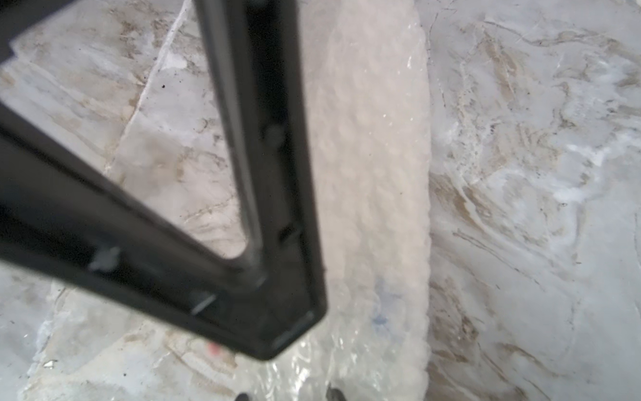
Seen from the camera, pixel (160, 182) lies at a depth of 7.3 in.
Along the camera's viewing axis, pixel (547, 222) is 8.7 in out.
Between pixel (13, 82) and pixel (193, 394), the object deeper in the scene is pixel (13, 82).
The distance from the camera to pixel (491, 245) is 8.1 in.
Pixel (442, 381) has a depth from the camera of 6.4 in.
